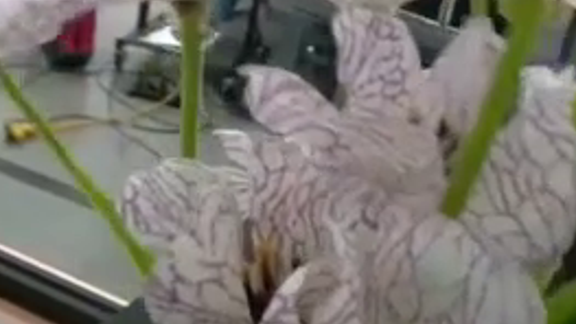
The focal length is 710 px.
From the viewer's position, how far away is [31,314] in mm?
488

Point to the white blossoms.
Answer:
[377,224]

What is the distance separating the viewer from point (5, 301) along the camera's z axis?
0.50 meters

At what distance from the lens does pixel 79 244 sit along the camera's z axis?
2058 mm

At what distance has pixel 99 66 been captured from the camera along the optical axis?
10.809 feet

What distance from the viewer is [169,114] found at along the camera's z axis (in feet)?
9.79

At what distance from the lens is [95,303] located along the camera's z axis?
0.48 m

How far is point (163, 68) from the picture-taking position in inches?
130.78
